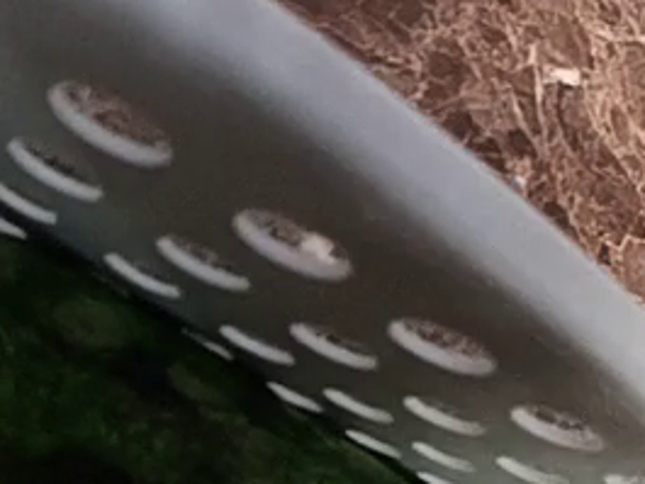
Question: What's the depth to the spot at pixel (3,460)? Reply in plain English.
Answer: In this image, the depth of the spot at pixel (3,460) is roughly 8.0 cm.

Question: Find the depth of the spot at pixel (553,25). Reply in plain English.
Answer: The distance from the camera to the spot at pixel (553,25) comes out to 17.0 cm.

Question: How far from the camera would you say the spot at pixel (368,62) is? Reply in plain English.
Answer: From where the picture was taken, the spot at pixel (368,62) is about 14.6 cm away.

